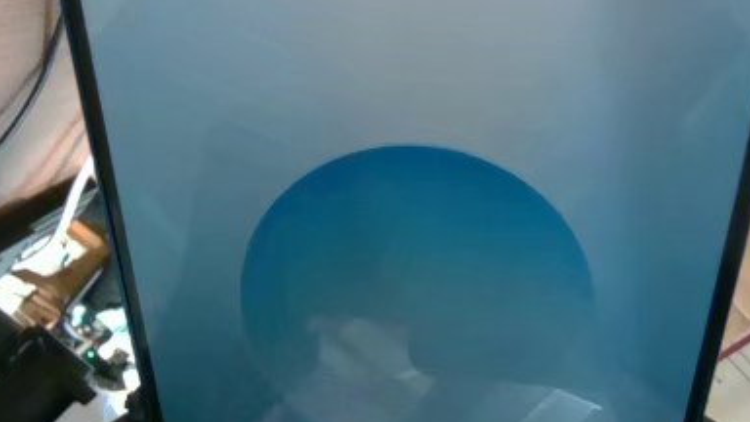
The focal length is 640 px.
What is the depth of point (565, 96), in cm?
7.0
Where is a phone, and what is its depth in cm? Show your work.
Pixel: (430, 79)
Opposite edges: (110, 222), (747, 222)
Size in the image = 747 − 110 = 637 px
Actual size ≈ 7.7 cm
Depth = focal length × actual size / size in the image = 640 × 7.7 / 637 = 7.7 cm
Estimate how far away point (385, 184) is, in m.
0.076
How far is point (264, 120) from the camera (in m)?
0.073
